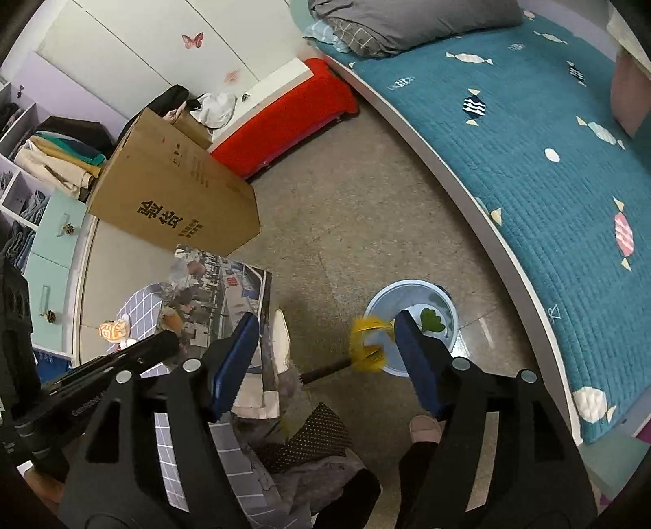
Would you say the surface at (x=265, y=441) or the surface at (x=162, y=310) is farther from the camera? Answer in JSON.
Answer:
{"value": "surface at (x=265, y=441)"}
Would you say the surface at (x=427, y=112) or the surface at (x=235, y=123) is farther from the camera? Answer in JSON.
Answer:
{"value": "surface at (x=235, y=123)"}
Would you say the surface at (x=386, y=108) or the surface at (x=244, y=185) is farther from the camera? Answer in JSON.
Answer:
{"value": "surface at (x=244, y=185)"}
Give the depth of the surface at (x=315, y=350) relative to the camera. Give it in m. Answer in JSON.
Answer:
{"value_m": 0.935}
